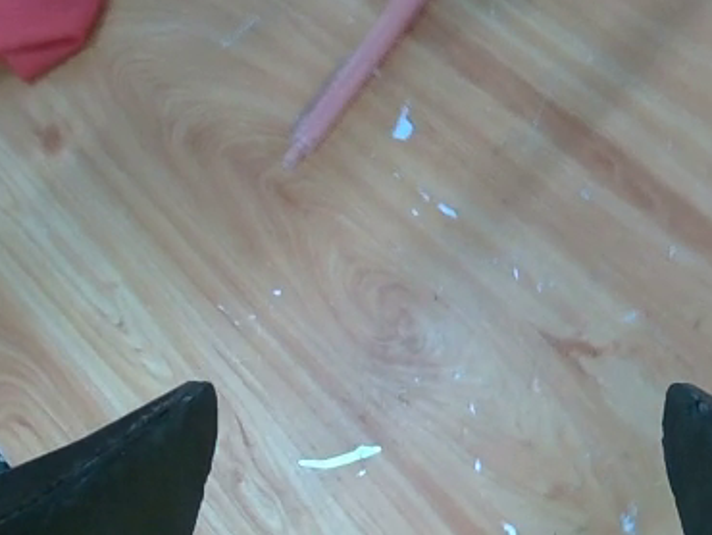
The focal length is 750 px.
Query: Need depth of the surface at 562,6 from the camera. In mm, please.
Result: 301
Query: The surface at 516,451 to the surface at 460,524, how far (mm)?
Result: 34
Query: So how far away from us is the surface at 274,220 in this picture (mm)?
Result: 325
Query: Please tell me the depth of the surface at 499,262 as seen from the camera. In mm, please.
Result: 288
